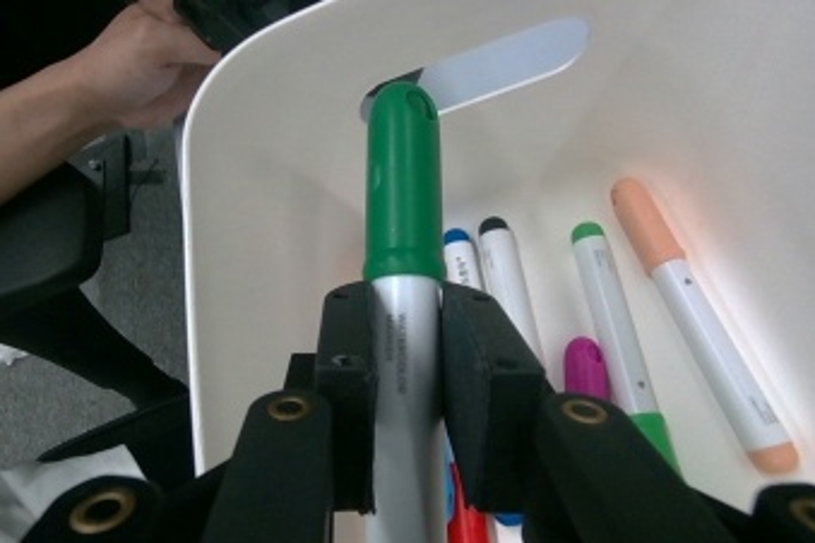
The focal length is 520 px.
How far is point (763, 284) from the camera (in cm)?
20.3
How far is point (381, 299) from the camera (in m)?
0.10
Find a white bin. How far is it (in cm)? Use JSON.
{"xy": [705, 99], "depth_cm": 19.0}
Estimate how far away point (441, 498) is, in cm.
9.1
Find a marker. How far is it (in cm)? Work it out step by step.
Position in the image: (763, 436)
Edge pixels: (617, 183), (782, 470)
Span in the image = √((782 − 617)² + (470 − 183)²) = 331 px
Physical span ≈ 13.1 cm
Distance = focal length × physical span ÷ span in the image = 520 × 13.1 ÷ 331 = 20.6 cm
